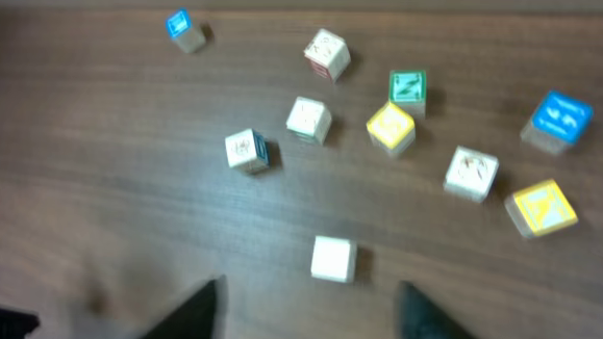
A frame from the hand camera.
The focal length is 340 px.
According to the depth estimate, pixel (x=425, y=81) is 11.2 in from the camera.
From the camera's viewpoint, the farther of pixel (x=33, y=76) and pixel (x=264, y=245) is pixel (x=33, y=76).
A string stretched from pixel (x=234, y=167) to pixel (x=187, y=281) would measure 4.9 in.
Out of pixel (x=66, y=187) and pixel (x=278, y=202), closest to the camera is pixel (x=278, y=202).
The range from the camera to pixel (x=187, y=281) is 13.4 in.
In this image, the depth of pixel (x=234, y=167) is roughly 13.0 in.
